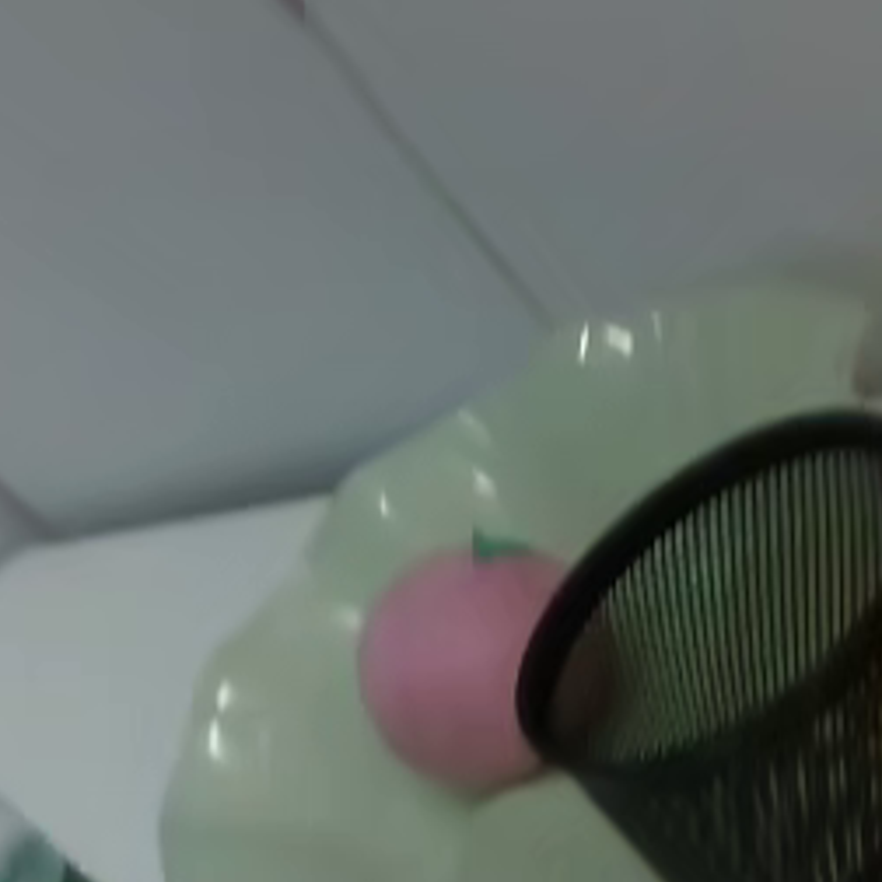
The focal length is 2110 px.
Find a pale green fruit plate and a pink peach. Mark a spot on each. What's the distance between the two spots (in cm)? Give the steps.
Pale green fruit plate: at (351, 813), depth ≈ 57.1 cm
Pink peach: at (460, 663), depth ≈ 52.5 cm
Difference across the image ≈ 4.9 cm
Depth difference = 57.1 - 52.5 = 4.6 cm
Distance = √(difference across the image² + depth difference²) = √(4.9² + 4.6²) = 6.7 cm
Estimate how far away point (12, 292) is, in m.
0.821
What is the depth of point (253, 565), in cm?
78.3
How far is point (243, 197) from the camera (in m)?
0.684
